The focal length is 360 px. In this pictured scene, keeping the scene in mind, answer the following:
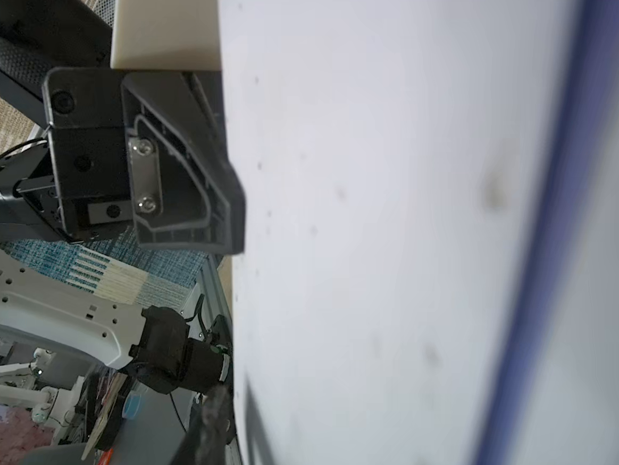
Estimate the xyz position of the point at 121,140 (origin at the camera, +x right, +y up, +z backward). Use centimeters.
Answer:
(-7.8, 3.6, -13.9)

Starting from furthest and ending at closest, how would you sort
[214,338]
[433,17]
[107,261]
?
1. [107,261]
2. [214,338]
3. [433,17]

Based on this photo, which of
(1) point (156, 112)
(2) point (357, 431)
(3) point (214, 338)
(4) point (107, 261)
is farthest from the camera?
(4) point (107, 261)

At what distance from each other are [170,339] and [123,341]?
0.228 ft

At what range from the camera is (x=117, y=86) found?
0.415ft

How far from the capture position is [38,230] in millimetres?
251

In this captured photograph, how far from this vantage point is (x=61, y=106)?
4.83 inches

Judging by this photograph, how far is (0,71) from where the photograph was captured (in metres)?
0.18

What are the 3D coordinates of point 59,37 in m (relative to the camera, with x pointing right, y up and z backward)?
(-0.133, 0.096, -0.170)

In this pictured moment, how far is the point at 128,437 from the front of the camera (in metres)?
0.77

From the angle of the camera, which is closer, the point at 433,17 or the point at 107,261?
the point at 433,17

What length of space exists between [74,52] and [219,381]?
1.496ft

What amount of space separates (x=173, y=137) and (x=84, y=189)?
0.05 metres

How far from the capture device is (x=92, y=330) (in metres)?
0.42

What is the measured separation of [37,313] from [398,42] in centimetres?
47.2

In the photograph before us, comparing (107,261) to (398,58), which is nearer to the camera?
(398,58)

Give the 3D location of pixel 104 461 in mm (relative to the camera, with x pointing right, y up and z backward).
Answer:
(-466, -479, -811)

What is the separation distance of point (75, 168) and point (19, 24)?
91 mm

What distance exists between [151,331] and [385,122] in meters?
0.51

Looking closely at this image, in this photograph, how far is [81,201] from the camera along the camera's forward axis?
0.482ft

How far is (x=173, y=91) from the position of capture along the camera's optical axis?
0.401 ft

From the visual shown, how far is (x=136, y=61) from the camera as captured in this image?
0.14 m
